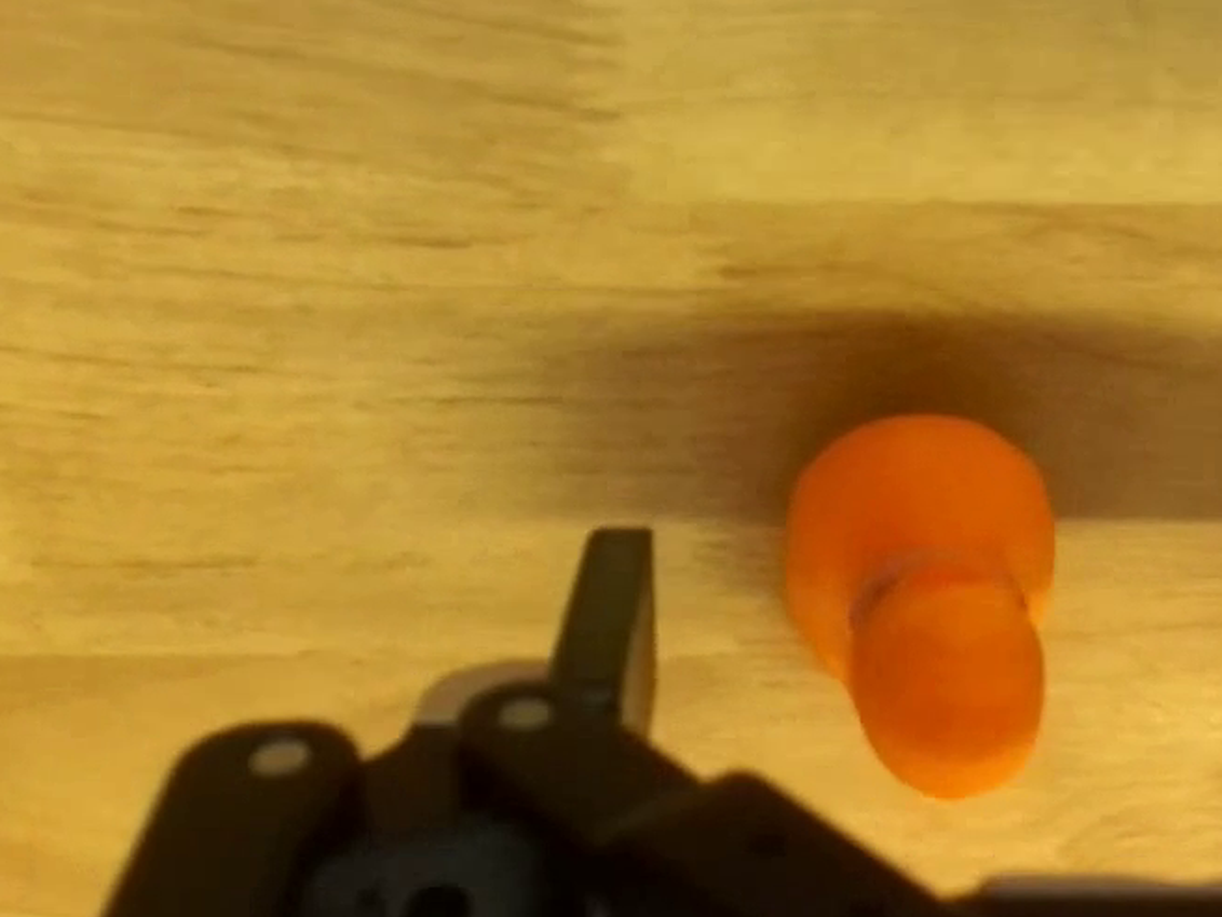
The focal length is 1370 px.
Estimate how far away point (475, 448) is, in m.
0.192
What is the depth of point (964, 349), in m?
0.184
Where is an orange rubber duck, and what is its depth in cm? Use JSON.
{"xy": [917, 552], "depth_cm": 16.7}
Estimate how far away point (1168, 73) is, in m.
0.165
